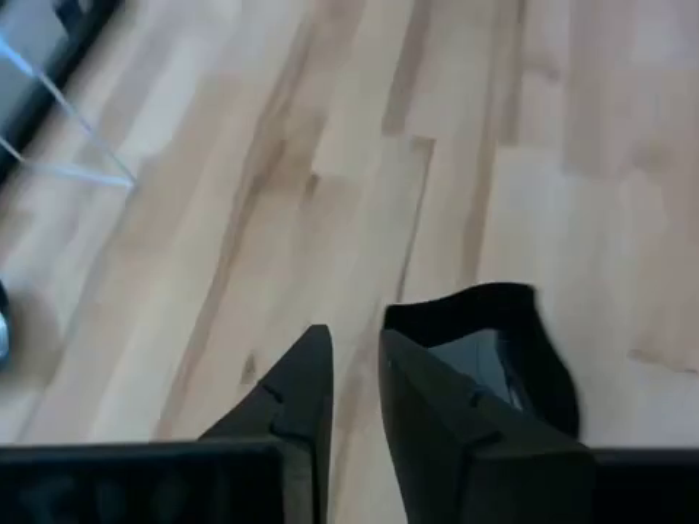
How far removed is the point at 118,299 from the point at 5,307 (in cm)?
7.9

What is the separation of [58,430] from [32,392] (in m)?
0.037

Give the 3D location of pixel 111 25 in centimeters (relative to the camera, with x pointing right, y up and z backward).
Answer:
(-25.1, 25.0, -47.8)

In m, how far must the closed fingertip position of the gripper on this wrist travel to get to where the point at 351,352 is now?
0.187

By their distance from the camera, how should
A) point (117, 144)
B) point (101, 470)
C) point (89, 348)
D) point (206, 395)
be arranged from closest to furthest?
1. point (101, 470)
2. point (206, 395)
3. point (89, 348)
4. point (117, 144)

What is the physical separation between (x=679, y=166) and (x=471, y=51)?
176 millimetres

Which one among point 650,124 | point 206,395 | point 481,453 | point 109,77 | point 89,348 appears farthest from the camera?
point 109,77

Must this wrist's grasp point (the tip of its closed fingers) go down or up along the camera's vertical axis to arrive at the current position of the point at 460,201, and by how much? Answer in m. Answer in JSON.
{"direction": "up", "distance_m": 0.062}

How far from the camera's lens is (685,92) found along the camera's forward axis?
13.82 inches

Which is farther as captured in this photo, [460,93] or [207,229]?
[460,93]

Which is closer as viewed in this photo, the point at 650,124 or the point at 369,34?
the point at 650,124

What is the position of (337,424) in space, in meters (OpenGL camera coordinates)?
(-0.008, -0.095, -0.276)

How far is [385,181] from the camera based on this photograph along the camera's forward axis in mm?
349

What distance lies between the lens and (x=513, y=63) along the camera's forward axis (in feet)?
1.259

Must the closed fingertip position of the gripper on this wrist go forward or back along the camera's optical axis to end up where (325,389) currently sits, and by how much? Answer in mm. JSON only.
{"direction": "back", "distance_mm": 33}

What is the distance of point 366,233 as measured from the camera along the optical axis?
331 millimetres

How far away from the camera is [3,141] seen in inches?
14.99

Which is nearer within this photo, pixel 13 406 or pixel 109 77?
pixel 13 406

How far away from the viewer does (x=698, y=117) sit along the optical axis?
0.341 meters

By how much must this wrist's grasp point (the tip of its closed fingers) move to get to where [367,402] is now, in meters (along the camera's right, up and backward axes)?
(0.008, -0.063, -0.170)

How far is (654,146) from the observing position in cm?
33.4

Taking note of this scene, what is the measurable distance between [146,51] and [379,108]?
0.250 m

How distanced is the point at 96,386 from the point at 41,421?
0.042 m

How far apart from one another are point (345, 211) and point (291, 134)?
8.9cm

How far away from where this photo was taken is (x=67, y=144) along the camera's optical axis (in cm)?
40.8

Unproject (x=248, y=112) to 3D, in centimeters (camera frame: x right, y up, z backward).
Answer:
(-8.7, 12.7, -39.6)

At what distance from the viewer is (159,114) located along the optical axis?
0.410 m
